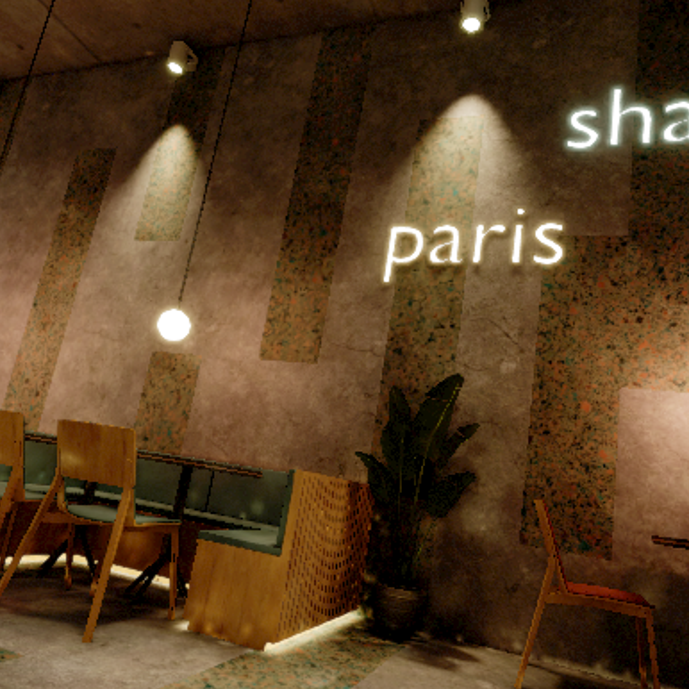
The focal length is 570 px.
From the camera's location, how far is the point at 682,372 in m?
3.35

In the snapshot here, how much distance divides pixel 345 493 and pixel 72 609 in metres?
1.46

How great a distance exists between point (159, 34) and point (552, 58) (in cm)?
358

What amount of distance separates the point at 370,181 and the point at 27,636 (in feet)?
11.9

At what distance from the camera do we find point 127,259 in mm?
5113

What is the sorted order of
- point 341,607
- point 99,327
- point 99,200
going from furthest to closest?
1. point 99,200
2. point 99,327
3. point 341,607

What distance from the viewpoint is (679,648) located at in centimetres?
297

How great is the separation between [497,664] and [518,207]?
2.84 metres

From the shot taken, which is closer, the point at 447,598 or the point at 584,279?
the point at 447,598

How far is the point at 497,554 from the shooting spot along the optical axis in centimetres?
340

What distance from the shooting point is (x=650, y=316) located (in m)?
3.50

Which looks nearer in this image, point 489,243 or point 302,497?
point 302,497

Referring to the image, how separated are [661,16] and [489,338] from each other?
2583 mm

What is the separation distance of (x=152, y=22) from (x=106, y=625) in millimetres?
5113

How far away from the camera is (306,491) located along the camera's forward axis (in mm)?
2716

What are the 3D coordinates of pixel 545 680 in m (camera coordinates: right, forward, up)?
(0.98, 2.77, -1.65)

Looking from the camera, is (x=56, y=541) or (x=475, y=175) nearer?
(x=56, y=541)

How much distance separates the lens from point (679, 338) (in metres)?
3.41

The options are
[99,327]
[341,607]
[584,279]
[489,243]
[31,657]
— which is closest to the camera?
[31,657]

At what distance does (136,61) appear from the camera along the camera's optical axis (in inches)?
231

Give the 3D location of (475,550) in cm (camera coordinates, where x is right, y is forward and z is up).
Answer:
(80, 345, -126)

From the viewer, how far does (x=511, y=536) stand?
3.40m

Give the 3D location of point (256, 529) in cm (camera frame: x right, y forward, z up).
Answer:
(-53, 342, -112)
